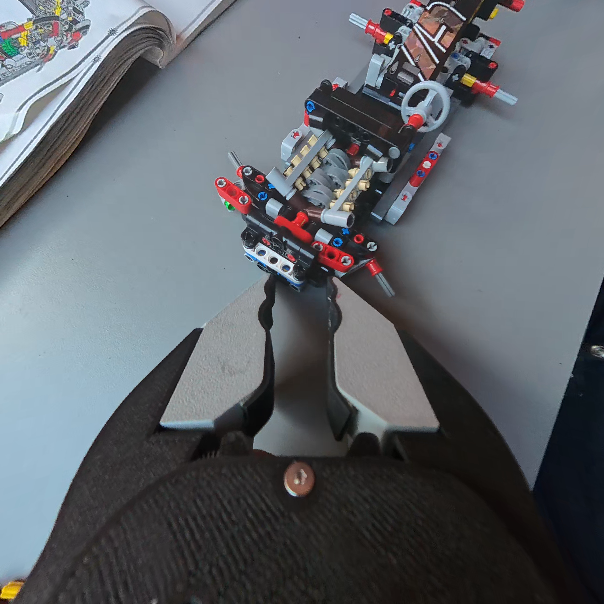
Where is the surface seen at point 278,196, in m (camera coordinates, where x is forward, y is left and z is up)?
(0.141, 0.013, 0.059)

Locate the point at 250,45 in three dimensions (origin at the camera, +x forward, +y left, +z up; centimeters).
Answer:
(20.1, 4.1, 20.4)

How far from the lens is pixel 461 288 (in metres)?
0.159

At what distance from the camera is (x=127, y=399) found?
0.229 feet

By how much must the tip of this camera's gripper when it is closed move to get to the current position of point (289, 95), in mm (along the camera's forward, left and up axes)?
(38, 9, 140)

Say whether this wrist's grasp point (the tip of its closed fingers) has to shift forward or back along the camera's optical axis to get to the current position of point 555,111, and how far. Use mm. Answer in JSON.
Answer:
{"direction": "forward", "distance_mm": 45}

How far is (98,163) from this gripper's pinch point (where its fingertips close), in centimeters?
15.7

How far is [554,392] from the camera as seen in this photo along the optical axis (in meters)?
0.146

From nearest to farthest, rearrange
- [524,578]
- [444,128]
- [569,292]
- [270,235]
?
[524,578] → [270,235] → [569,292] → [444,128]

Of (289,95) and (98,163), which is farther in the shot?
(289,95)

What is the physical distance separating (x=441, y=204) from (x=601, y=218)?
113 mm

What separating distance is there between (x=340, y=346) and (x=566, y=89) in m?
0.296

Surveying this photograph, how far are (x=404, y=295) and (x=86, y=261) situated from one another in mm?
195

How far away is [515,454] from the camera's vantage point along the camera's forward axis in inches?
5.39

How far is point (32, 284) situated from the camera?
147 millimetres

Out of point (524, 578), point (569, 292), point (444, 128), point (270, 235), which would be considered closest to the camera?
point (524, 578)

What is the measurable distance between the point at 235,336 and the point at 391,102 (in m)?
0.150

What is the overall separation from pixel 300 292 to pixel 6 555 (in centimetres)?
18.6

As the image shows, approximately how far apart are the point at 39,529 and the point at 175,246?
0.153 metres

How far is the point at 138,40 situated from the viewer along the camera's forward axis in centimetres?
16.9

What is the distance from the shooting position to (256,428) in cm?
7.5

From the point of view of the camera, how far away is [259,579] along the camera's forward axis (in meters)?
0.039

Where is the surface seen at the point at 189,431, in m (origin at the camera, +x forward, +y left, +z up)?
(0.062, 0.028, -0.032)

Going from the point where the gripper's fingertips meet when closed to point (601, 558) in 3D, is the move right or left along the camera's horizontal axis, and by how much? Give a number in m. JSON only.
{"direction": "right", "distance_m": 0.172}

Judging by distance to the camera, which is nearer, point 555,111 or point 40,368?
point 40,368

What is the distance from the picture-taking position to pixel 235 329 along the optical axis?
9.4 centimetres

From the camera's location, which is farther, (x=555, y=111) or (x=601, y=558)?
(x=555, y=111)
